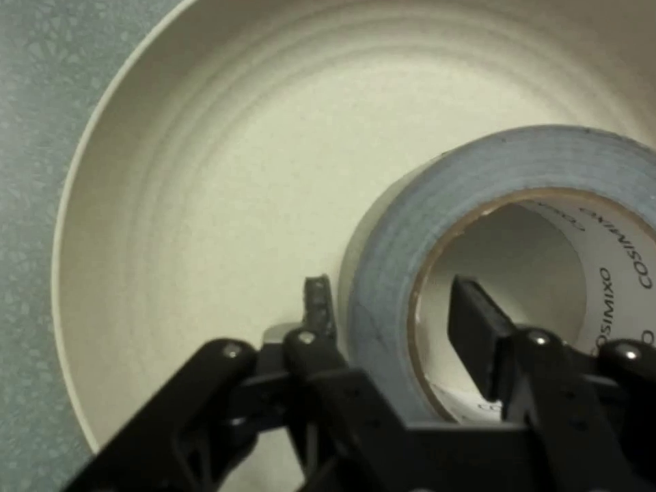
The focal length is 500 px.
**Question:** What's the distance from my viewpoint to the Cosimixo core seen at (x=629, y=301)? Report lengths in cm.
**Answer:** Depth: 17.7 centimeters.

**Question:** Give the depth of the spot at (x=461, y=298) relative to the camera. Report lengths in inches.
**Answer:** Roughly 6.3 inches.

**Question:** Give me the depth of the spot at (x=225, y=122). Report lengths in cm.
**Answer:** About 20.0 centimeters from the camera.

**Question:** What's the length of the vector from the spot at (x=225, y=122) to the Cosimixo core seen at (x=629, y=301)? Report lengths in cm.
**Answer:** It comes to 16.0 centimeters.

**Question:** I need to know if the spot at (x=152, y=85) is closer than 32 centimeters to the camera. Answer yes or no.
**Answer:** yes

